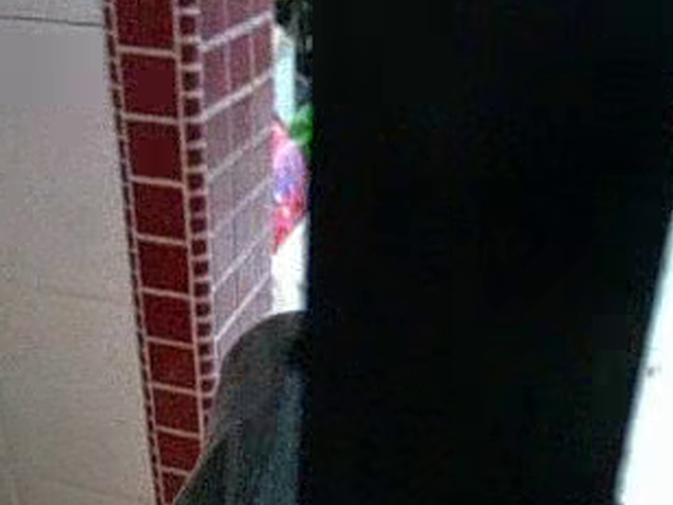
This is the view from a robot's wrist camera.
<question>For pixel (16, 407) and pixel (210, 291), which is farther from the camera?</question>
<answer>pixel (16, 407)</answer>
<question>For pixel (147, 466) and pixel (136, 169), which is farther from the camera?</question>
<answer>pixel (147, 466)</answer>
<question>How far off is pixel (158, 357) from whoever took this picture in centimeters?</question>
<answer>72 cm</answer>
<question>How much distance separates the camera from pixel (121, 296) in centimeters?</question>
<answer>70 cm</answer>
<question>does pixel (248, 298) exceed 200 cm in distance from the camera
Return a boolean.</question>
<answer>false</answer>
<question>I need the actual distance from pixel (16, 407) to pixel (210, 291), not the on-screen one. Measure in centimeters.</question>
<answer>26 cm</answer>
